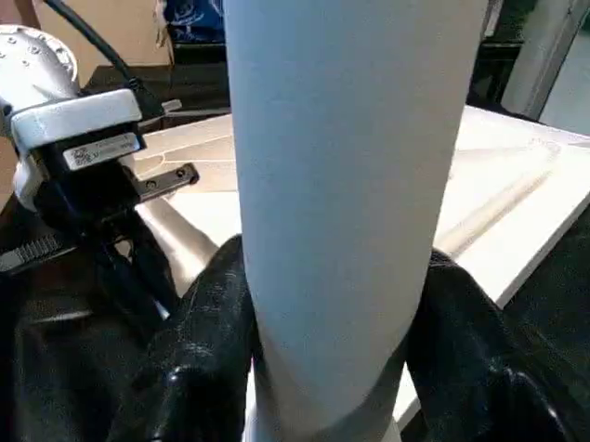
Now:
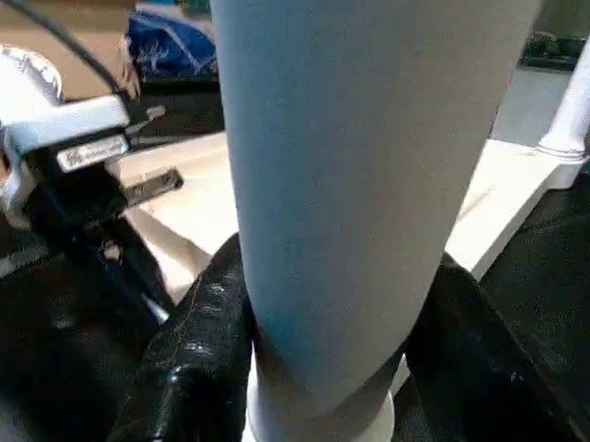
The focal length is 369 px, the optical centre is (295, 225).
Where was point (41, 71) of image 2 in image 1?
[56, 52]
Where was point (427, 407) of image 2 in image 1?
on the gripper
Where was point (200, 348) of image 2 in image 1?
on the gripper
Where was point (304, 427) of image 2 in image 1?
out of view
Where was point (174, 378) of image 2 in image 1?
on the gripper
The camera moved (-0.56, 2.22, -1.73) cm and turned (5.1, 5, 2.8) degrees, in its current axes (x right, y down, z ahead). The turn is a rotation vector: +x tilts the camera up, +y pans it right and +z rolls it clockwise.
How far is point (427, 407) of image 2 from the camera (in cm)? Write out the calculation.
Same point in image 1: it moves with the camera, so can't triangulate
Estimated depth ≈ 8.0 cm
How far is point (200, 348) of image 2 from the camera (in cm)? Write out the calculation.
Same point in image 1: it moves with the camera, so can't triangulate
Estimated depth ≈ 6.5 cm
